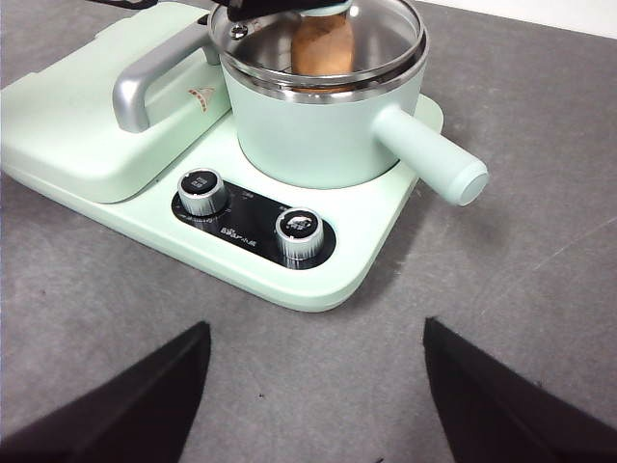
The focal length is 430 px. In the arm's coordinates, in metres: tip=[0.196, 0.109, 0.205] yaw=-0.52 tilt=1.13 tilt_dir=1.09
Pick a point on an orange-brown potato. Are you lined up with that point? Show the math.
Orange-brown potato: at (322, 43)
Spot straight below the gripper: below the image
Error right in the image ≈ 0.000 m
Error up in the image ≈ 0.255 m
Image right, in the arm's axes = (cos(yaw), sin(yaw)) = (cos(-0.52), sin(-0.52)) = (0.868, -0.497)
Image up, in the arm's axes = (-sin(yaw), cos(yaw)) = (0.497, 0.868)
Move = error right · image right + error up · image up = 0.000 · (0.868, -0.497) + 0.255 · (0.497, 0.868) = (0.127, 0.221) m
New position = tip + move = (0.196, 0.109) + (0.127, 0.221) = (0.323, 0.330) m
Length of the move = √(0.127² + 0.221²) = 0.255 m
Lined up (within 0.02 m)? 0.255 ≥ 0.02, so no
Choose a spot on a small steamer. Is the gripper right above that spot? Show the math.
Small steamer: at (329, 125)
Spot straight below the gripper: below the image
Error right in the image ≈ 0.003 m
Error up in the image ≈ 0.195 m
Image right, in the arm's axes = (cos(yaw), sin(yaw)) = (cos(-0.52), sin(-0.52)) = (0.868, -0.497)
Image up, in the arm's axes = (-sin(yaw), cos(yaw)) = (0.497, 0.868)
Move = error right · image right + error up · image up = 0.003 · (0.868, -0.497) + 0.195 · (0.497, 0.868) = (0.100, 0.168) m
New position = tip + move = (0.196, 0.109) + (0.100, 0.168) = (0.296, 0.277) m
Length of the move = √(0.100² + 0.168²) = 0.196 m
Lined up (within 0.02 m)? 0.196 ≥ 0.02, so no
